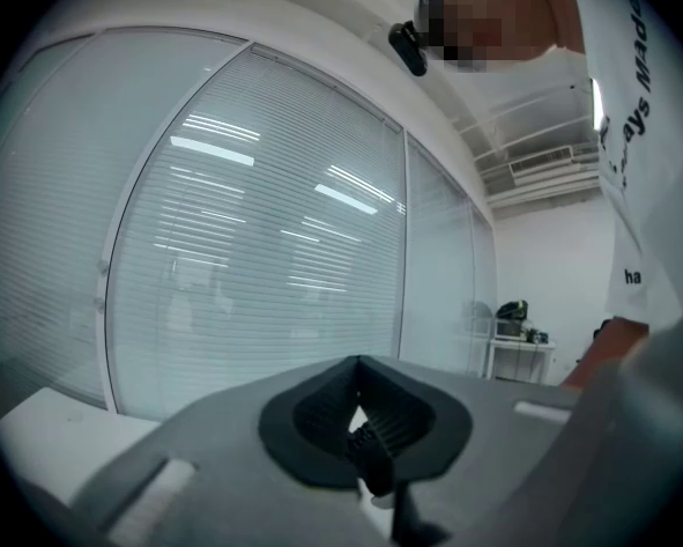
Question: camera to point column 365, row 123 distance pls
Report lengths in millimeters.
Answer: 997 millimeters

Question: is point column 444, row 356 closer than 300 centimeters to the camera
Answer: yes

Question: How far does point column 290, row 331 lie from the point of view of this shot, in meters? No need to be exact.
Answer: 0.69 meters

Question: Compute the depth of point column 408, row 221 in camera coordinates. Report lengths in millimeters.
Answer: 1121 millimeters

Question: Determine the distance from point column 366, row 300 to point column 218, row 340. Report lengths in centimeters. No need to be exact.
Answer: 69 centimeters

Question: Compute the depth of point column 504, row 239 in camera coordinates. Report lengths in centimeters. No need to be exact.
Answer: 252 centimeters

